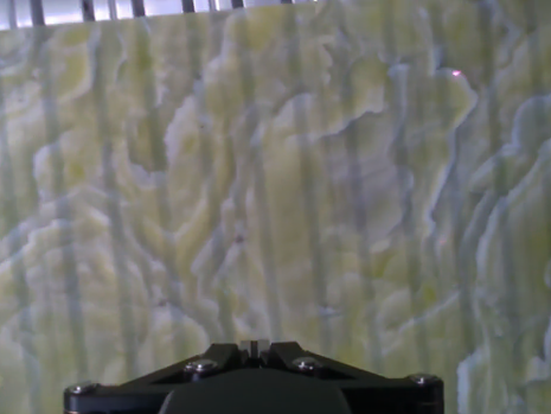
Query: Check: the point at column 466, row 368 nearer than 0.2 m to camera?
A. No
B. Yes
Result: A
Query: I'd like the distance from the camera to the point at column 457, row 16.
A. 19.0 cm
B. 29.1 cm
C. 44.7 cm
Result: C
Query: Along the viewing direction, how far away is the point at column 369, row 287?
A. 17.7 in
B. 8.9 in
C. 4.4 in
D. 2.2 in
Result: A
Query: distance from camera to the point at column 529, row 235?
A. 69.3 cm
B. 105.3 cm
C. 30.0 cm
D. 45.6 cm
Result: D
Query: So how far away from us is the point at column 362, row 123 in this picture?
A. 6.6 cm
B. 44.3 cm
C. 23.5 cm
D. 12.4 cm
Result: B
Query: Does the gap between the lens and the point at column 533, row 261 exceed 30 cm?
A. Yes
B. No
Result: A
